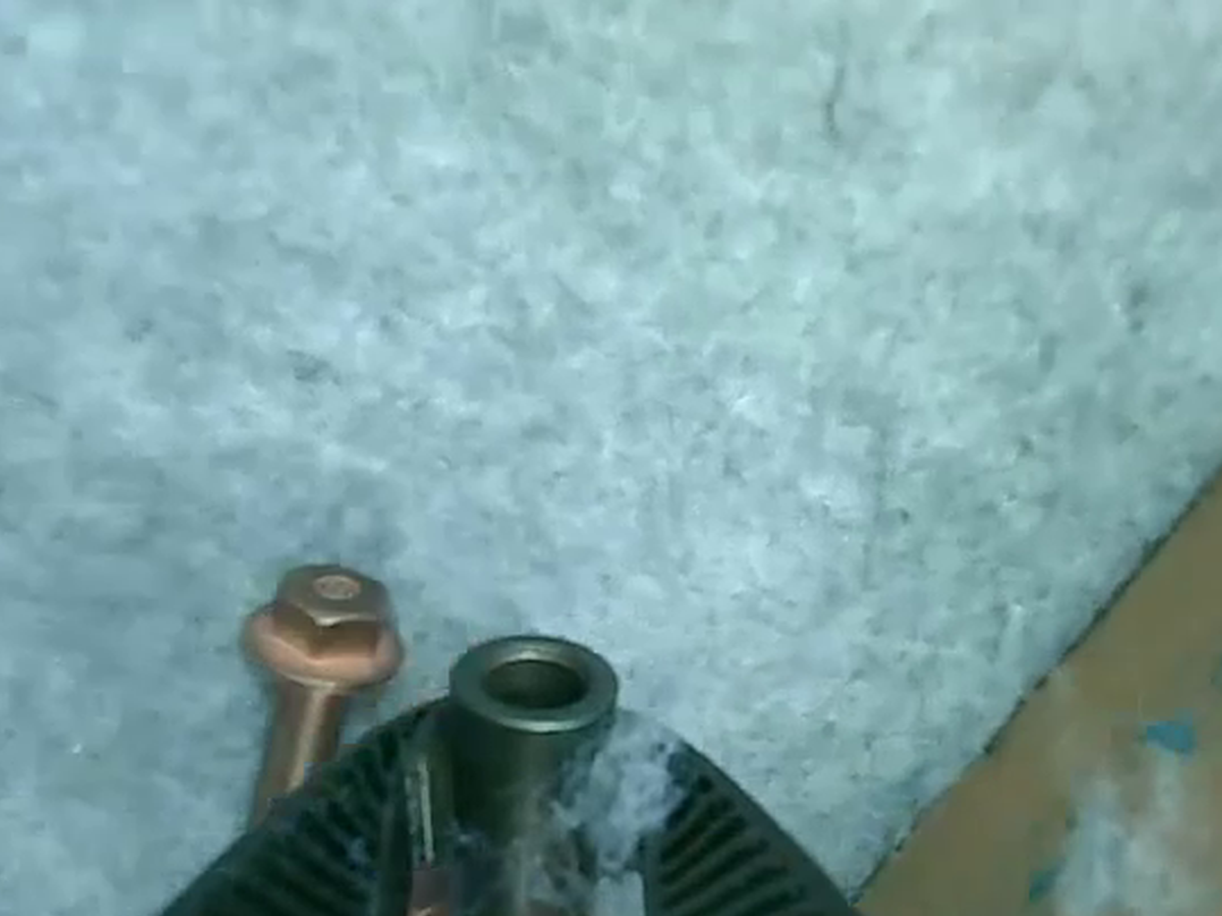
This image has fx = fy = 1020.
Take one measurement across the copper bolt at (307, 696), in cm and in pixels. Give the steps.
Real size ≈ 1.7 cm
Endpoints: (246, 650), (344, 724)
Size in the image = √((344 − 246)² + (724 − 650)²) = 123 px
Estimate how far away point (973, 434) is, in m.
0.135
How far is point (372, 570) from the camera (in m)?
0.139
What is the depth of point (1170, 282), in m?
0.130
